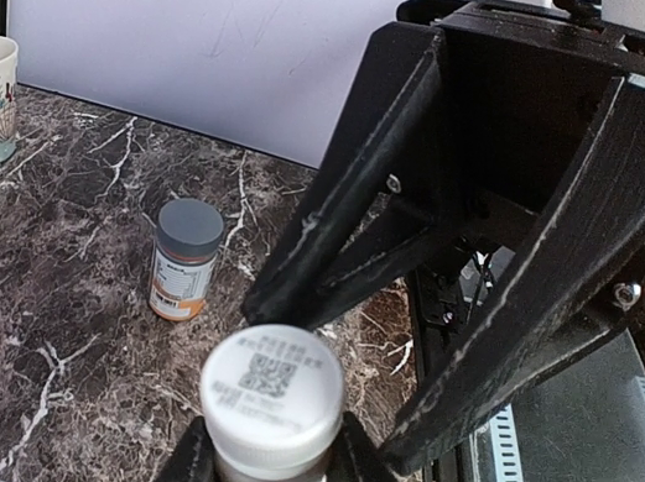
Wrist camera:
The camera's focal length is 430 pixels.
1. For a loop over y counting down from height-1 in top-left-origin pixel coordinates, which is reached first, the small white bottle at (270, 381) or the cap at (191, 226)?
the small white bottle
2. In a re-render with exponential distance fog, which would show weaker contrast, the cap at (191, 226) or the small white bottle at (270, 381)?
the cap
